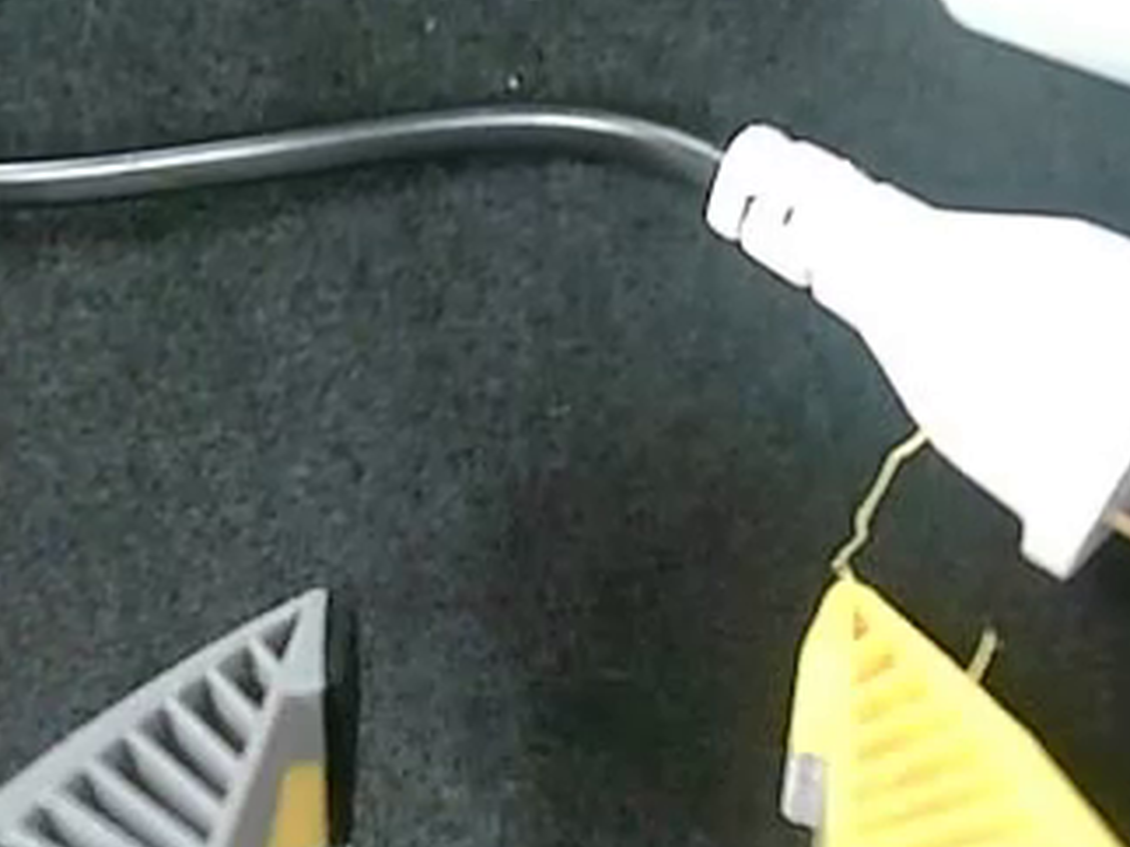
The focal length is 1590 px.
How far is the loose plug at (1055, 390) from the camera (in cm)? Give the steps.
Real size: about 2.2 cm
Edges: (1019, 533), (1099, 224)
Size in pixels = sqrt((1099 - 1019)^2 + (533 - 224)^2) = 319 px
Distance = focal length * real size / size in pixels = 1590 * 2.2 / 319 = 11.0 cm
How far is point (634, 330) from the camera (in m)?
0.134
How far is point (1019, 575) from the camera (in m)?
0.124
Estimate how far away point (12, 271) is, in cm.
15.6
